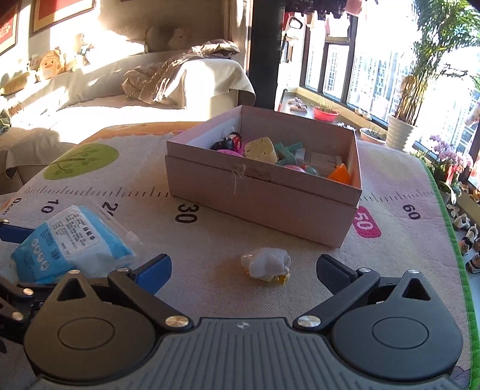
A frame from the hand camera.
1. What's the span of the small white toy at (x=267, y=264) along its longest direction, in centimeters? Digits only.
4.0
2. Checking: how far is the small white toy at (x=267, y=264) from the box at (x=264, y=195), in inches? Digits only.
2.6
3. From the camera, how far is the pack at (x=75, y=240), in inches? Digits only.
5.3
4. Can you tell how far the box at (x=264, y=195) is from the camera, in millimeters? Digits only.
201
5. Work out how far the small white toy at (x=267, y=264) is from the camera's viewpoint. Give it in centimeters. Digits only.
15.9
